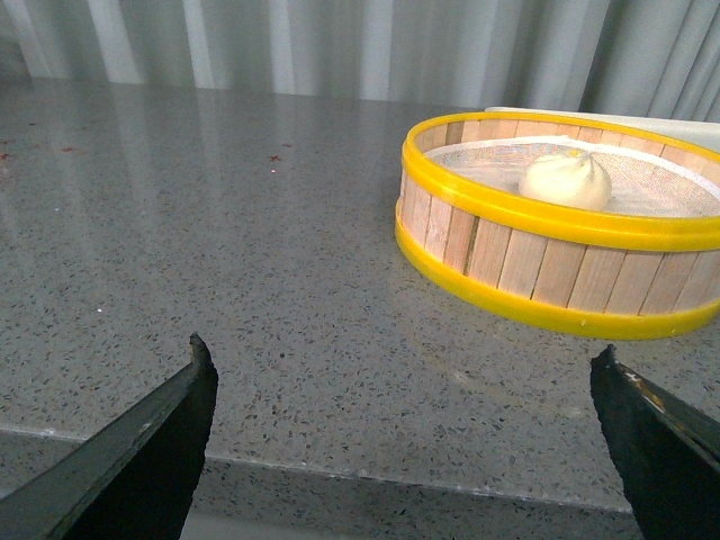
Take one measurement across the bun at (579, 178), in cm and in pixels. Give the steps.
Actual size ≈ 5.4 cm
Edges: (527, 168), (611, 185)
Size in pixels = √((611 − 527)² + (185 − 168)²) = 86 px
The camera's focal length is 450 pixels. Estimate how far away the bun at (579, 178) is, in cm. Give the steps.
Distance from the camera = focal length × actual size ÷ size in pixels = 450 × 5.4 ÷ 86 = 28.3 cm
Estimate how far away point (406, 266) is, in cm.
28.7
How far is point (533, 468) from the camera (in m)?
0.164
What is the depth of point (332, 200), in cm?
37.4
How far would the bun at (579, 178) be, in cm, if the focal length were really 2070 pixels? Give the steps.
Distance from the camera = focal length × actual size ÷ size in pixels = 2070 × 5.4 ÷ 86 = 130.0 cm
